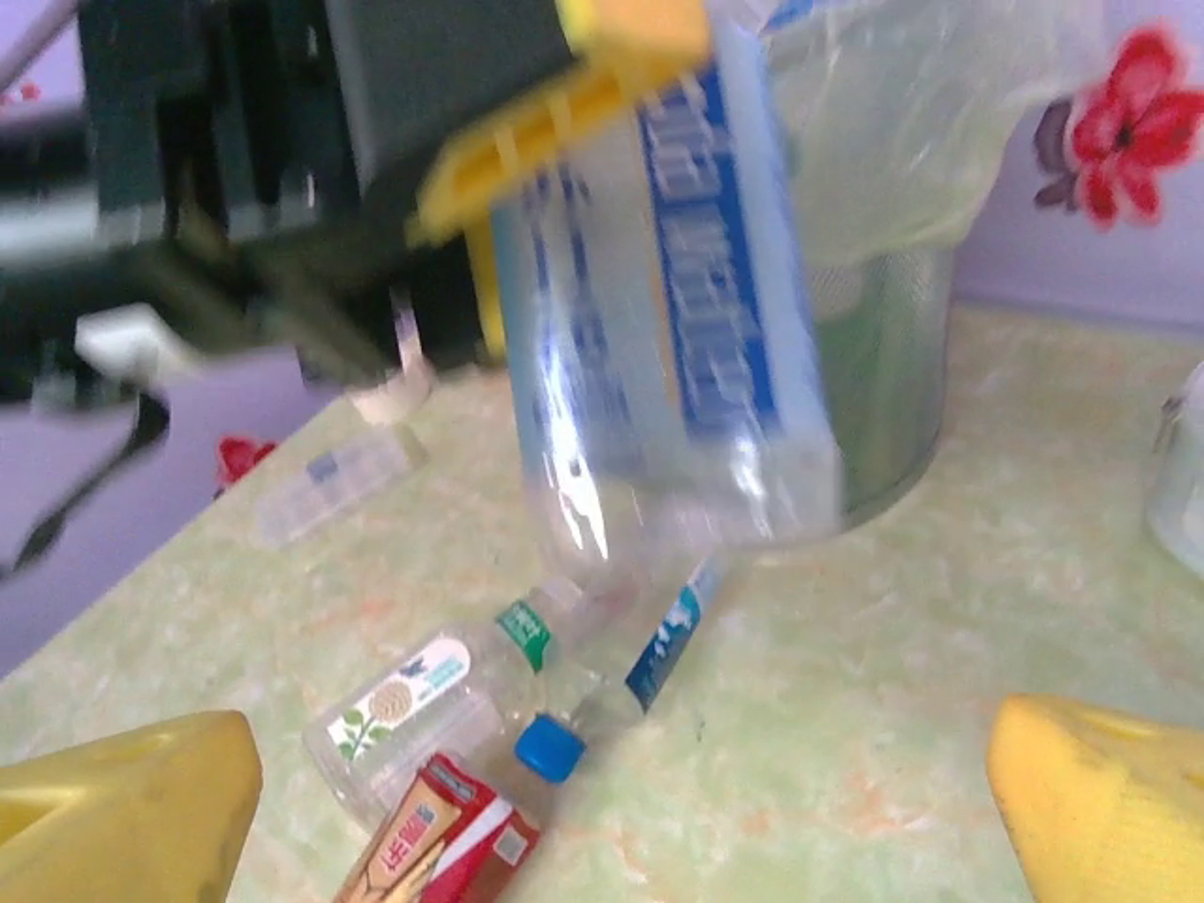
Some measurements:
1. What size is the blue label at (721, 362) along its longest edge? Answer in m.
~0.063 m.
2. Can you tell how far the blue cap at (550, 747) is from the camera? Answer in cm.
~35.2 cm.
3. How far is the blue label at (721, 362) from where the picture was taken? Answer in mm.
~128 mm.
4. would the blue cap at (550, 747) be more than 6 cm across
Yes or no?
No.
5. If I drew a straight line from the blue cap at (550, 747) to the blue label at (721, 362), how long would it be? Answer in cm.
~27.8 cm.
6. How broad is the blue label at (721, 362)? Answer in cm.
~1.6 cm.
